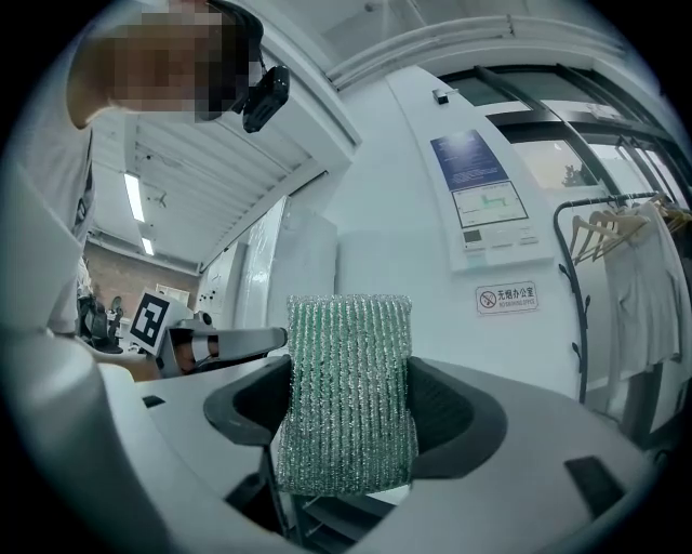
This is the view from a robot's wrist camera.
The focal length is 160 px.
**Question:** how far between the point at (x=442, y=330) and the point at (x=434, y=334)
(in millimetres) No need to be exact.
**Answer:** 39 mm

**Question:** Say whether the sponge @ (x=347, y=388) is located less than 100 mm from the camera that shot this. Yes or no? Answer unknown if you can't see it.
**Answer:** yes

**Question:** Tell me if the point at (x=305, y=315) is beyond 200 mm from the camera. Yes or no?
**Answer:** no

